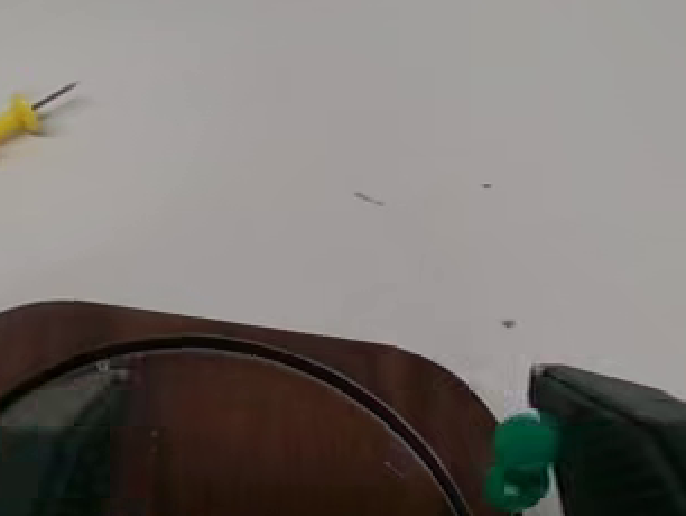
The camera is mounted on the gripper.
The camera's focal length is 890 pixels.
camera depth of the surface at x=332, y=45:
19 centimeters
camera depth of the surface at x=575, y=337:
17 centimeters
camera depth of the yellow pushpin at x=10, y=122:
16 centimeters
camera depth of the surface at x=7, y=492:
7 centimeters
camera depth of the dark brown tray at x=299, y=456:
14 centimeters
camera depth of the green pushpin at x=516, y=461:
11 centimeters
